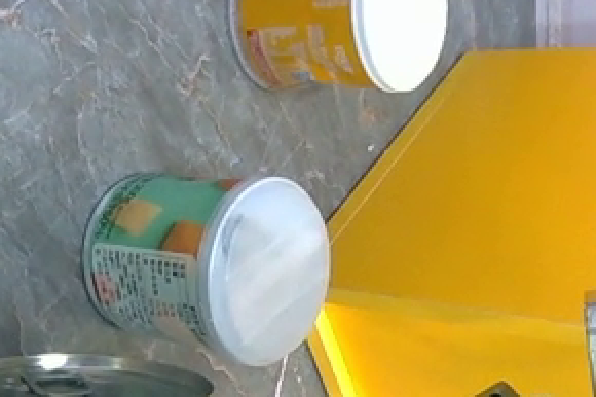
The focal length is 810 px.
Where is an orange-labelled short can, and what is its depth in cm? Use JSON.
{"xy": [336, 9], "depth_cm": 31.6}
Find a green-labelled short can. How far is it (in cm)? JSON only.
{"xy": [212, 266], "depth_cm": 26.4}
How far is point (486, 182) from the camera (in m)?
0.418
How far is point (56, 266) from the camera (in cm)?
29.5
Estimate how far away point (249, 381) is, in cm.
40.2
